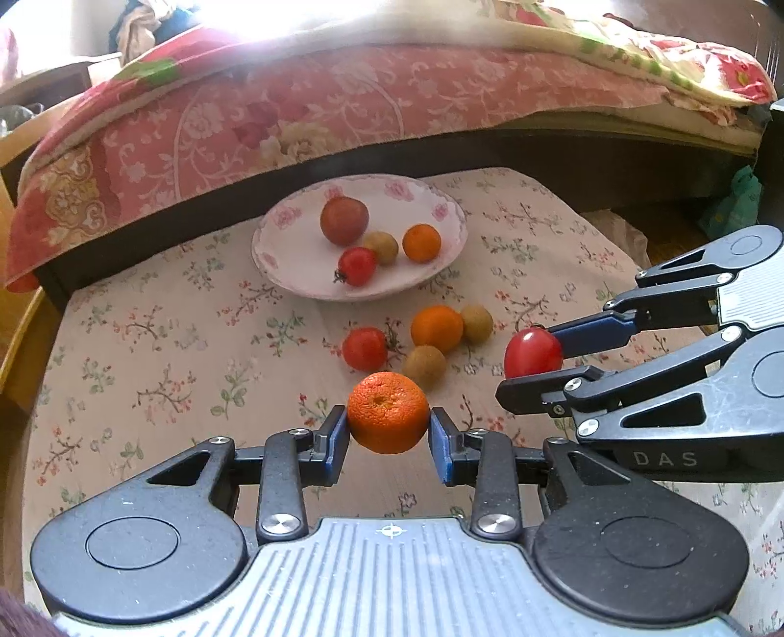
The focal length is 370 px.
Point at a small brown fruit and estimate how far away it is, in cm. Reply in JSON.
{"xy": [382, 246], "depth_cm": 28.8}
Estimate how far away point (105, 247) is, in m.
0.31
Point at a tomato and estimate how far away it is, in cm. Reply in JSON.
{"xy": [357, 266], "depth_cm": 27.0}
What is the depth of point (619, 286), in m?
0.28
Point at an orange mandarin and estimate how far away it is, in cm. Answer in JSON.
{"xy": [386, 413], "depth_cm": 13.9}
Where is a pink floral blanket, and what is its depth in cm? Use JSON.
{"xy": [293, 122], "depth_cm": 32.0}
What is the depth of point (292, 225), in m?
0.33
